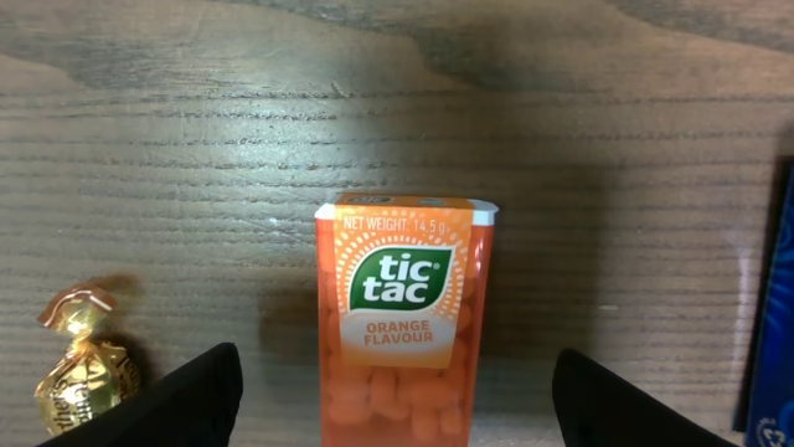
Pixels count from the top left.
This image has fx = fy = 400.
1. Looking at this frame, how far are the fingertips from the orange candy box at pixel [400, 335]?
1.6 cm
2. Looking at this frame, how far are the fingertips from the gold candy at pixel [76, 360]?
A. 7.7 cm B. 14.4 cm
A
